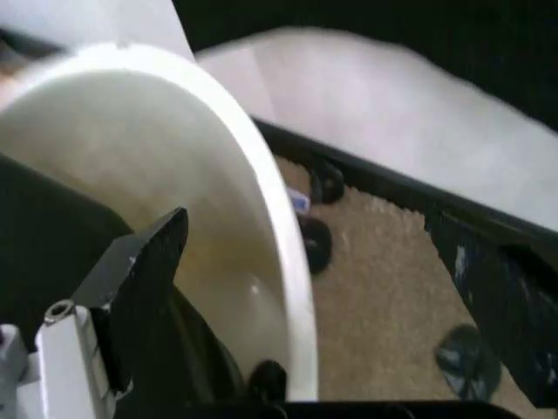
Prompt: Say how far point (400,273) is from point (316,236).
A. 0.179 metres
B. 0.071 metres
C. 0.113 metres
Response: C

Prompt: Depth estimate for point (411,250), please.
A. 0.080 metres
B. 0.360 metres
C. 0.170 metres
D. 0.038 metres
Response: B

Prompt: what depth is point (400,273) at
A. 0.356 metres
B. 0.572 metres
C. 0.919 metres
D. 1.477 metres
Response: A

Prompt: Answer this for the image: point (364,217) closer to the camera than point (445,340)?
A. Yes
B. No
Response: B

Prompt: Is it point (379,356) or point (316,236) that's farther from the camera?
A. point (379,356)
B. point (316,236)
Response: B

Prompt: How far is point (397,310) from me, looking through this camera?
A. 0.161 metres
B. 0.740 metres
C. 0.345 metres
D. 0.075 metres
Response: C

